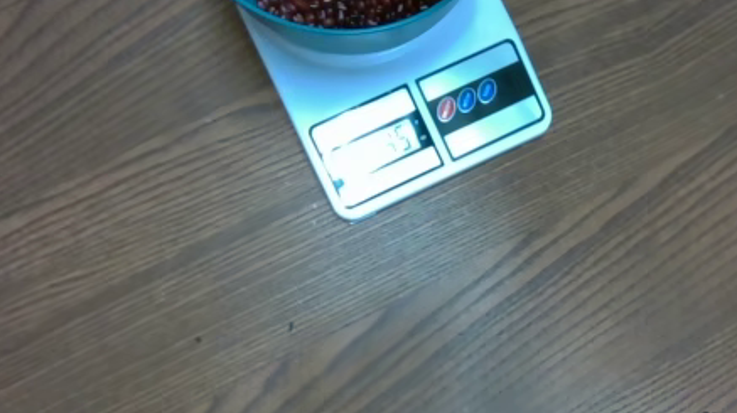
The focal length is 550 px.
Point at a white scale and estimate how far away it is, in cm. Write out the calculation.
Position in the image: (407, 112)
Edge pixels: (292, 119), (510, 17)
Apparent span = √((510 - 292)² + (119 - 17)²) = 241 px
Real span ≈ 15.2 cm
Depth = focal length × real span / apparent span = 550 × 15.2 / 241 = 34.7 cm
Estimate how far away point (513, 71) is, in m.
0.35
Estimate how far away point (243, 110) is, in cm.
35.3
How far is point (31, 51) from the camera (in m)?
0.35
